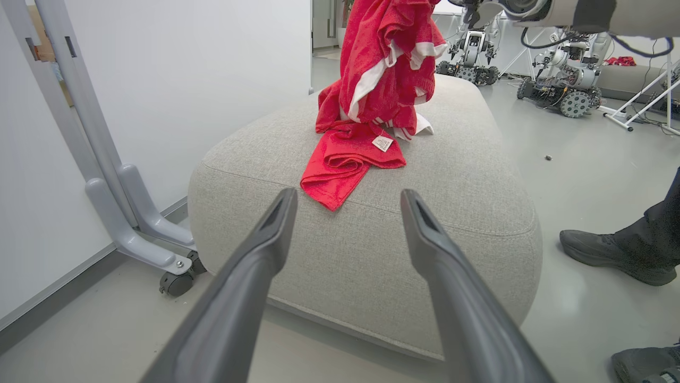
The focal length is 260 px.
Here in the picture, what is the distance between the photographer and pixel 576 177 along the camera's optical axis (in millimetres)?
1210

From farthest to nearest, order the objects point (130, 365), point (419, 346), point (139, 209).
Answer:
point (139, 209) → point (130, 365) → point (419, 346)

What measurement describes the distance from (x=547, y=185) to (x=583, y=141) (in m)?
0.924

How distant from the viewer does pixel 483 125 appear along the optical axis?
53.0cm

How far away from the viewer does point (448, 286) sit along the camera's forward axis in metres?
0.069

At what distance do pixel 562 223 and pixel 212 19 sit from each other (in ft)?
4.279

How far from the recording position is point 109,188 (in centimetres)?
54.8

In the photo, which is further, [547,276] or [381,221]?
[547,276]

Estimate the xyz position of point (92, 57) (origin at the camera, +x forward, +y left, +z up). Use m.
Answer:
(0.465, 0.470, 0.238)

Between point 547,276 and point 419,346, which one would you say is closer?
point 419,346

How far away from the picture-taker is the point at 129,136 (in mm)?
565

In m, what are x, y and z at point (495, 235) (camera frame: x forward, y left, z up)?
(0.309, -0.186, -0.063)

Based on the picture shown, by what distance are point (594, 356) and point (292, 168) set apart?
2.311 feet

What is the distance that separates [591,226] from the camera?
899 mm

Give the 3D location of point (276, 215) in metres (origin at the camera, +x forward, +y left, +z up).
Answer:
(0.089, 0.022, -0.011)

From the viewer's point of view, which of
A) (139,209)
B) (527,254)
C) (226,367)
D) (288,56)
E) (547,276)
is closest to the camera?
(226,367)

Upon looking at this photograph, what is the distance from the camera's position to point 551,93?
7.956 feet

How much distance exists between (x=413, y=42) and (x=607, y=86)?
3727 millimetres

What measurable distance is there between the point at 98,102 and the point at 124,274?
38.6cm

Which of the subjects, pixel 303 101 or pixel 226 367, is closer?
pixel 226 367

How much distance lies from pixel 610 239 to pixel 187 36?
4.158 feet

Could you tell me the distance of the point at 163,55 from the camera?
59.7 centimetres

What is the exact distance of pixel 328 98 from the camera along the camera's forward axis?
415mm
